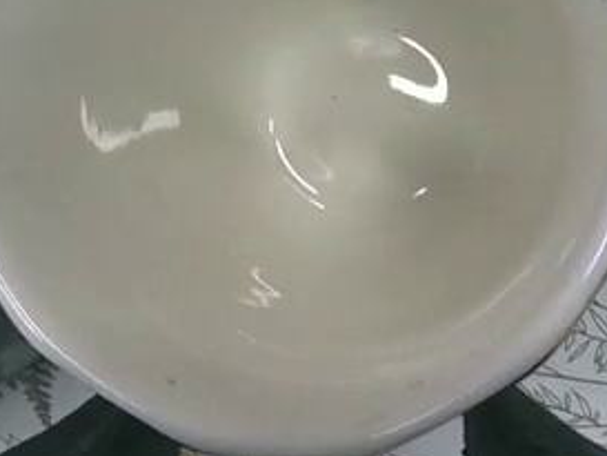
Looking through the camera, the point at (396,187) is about 11.3 cm away.
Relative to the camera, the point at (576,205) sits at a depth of 9.0 cm.
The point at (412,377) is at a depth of 9.4 cm.
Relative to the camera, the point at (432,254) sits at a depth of 10.6 cm.
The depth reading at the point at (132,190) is 10.9 cm.
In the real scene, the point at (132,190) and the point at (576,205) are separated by 5.3 cm, point to point.
